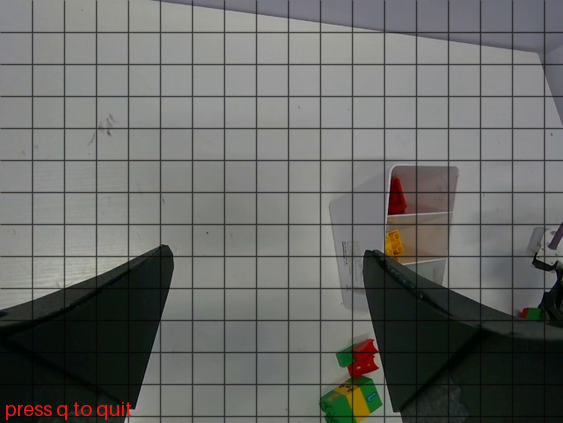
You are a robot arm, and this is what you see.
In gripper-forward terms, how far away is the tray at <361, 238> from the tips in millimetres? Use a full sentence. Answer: Along where the gripper points, the separation between its tips and the tray at <361, 238> is 148 mm.
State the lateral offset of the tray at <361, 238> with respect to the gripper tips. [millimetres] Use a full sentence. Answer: Measured sideways from the fingers, the position of the tray at <361, 238> is 96 mm to the right.
